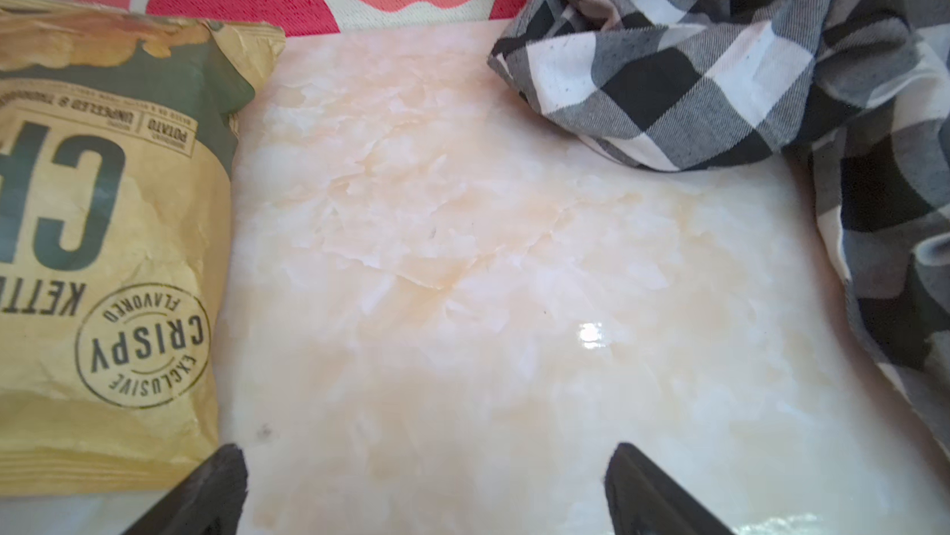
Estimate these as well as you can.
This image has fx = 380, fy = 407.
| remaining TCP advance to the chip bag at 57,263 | 6.5 cm |
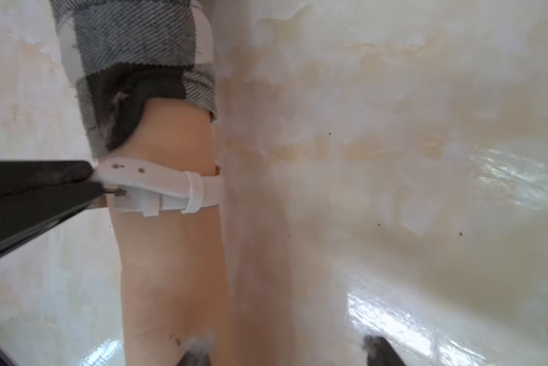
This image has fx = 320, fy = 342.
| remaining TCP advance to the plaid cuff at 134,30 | 6.3 cm |
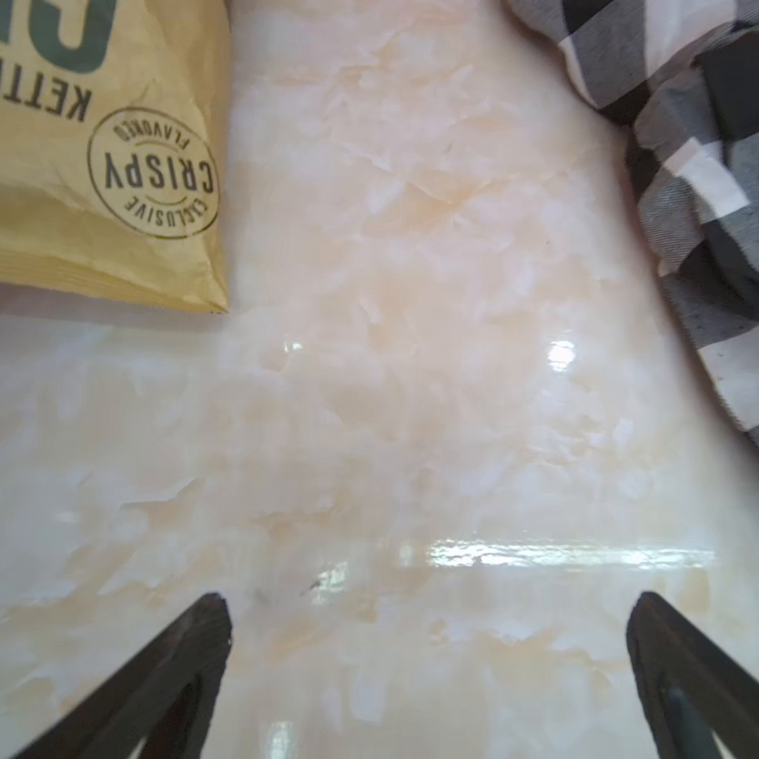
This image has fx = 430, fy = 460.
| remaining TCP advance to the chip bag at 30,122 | 10.3 cm |
